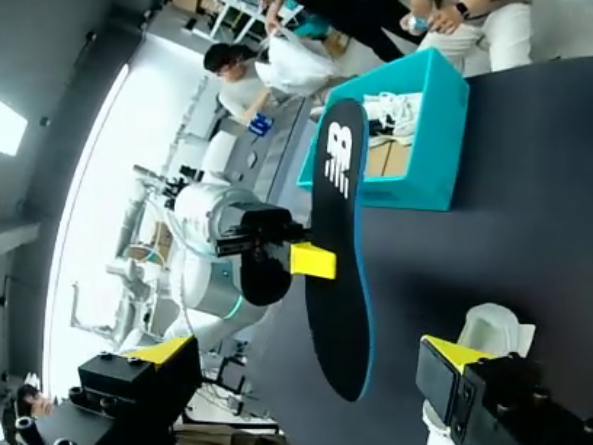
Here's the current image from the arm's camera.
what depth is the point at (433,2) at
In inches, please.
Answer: 34.9 in
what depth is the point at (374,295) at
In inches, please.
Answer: 24.3 in
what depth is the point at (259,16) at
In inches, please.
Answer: 133.7 in
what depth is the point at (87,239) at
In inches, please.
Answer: 151.9 in
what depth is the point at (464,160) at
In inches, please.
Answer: 20.5 in
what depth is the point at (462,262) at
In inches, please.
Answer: 18.2 in
